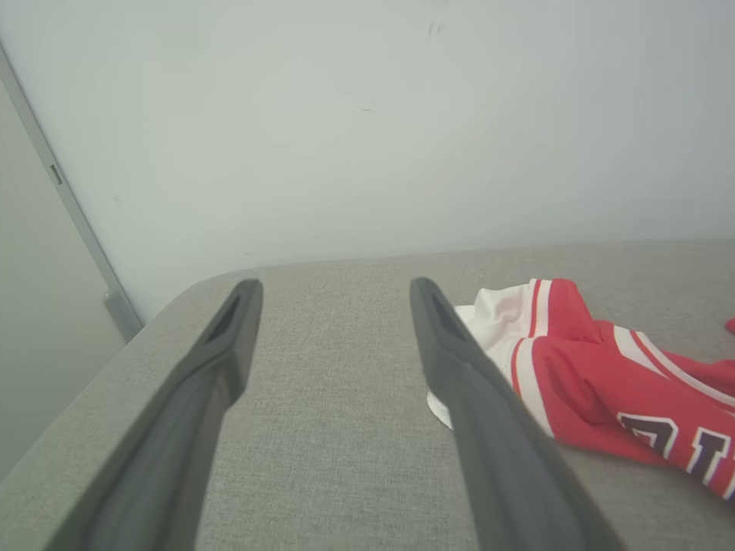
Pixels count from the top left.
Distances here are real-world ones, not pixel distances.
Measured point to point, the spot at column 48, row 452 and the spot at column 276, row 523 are 23 centimetres apart.
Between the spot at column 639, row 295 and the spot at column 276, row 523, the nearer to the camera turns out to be the spot at column 276, row 523.
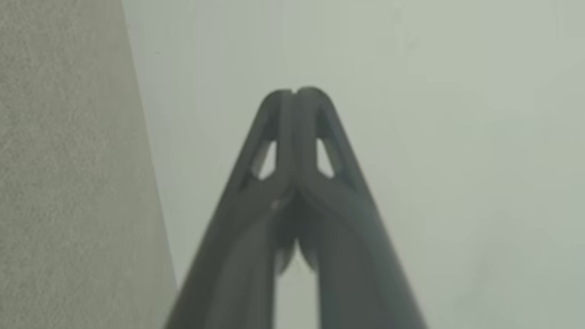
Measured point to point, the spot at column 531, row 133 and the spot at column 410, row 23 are 25 centimetres apart.
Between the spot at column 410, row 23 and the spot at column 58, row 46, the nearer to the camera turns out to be the spot at column 58, row 46.
